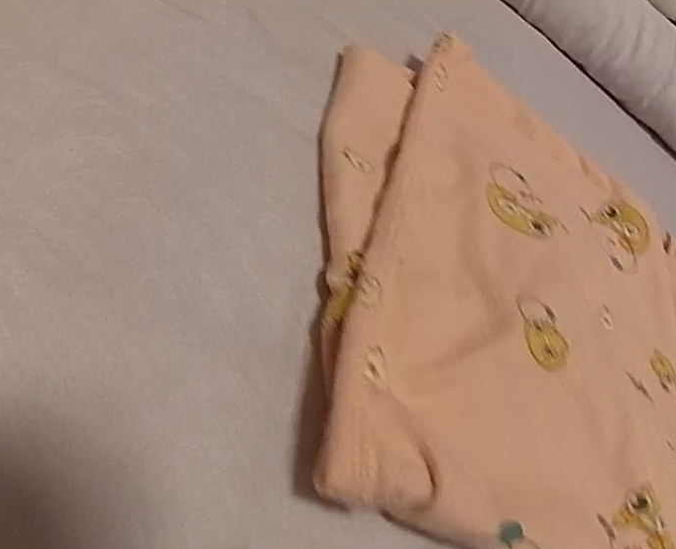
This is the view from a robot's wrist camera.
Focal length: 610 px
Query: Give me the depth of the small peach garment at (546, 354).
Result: 240 mm
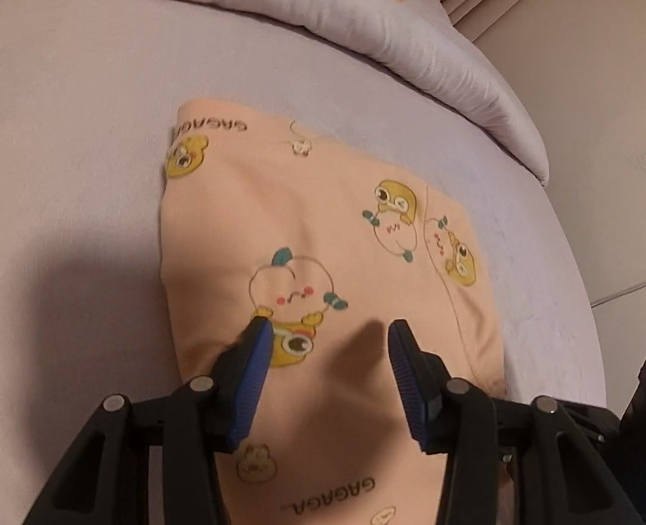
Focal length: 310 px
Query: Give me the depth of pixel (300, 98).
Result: 201 mm
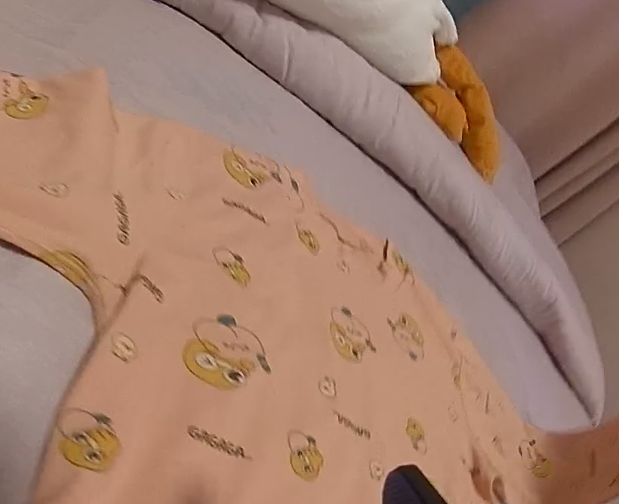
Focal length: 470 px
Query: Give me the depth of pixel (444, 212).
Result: 603 mm
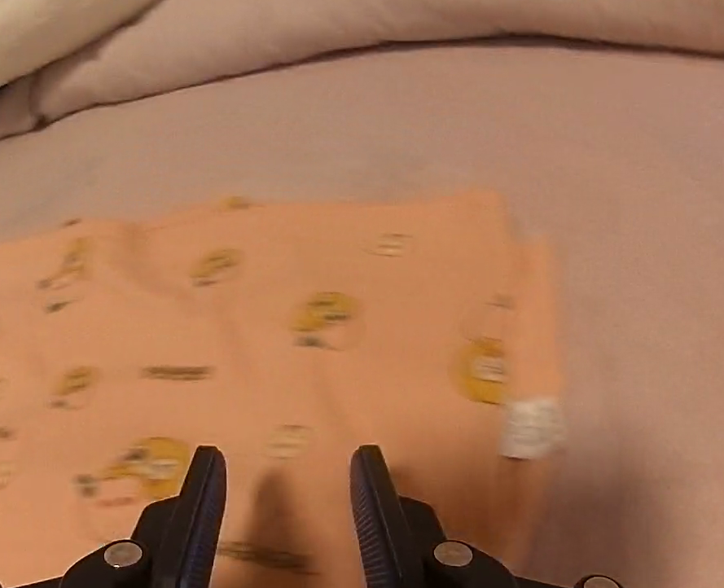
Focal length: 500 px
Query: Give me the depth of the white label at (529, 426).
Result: 156 mm
